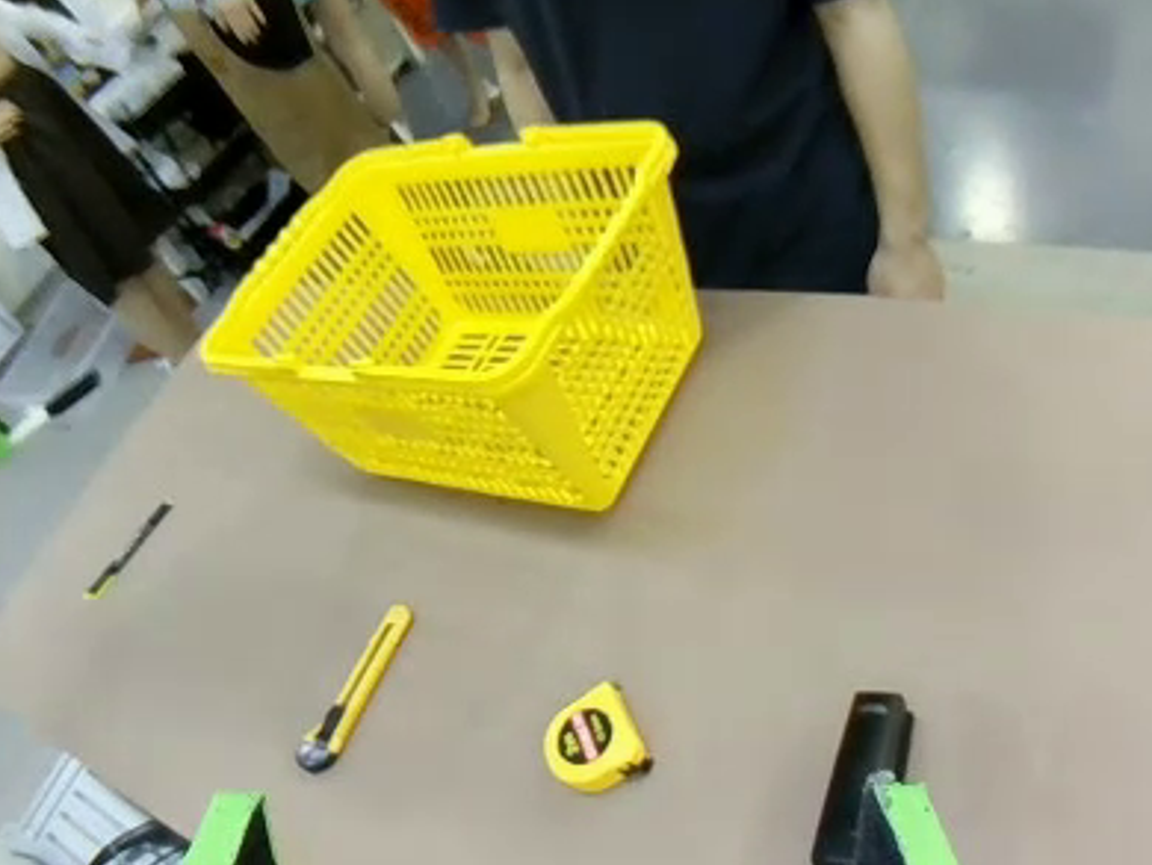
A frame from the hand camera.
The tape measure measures 0.06 m across.
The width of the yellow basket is 0.39 m.
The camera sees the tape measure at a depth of 0.65 m.
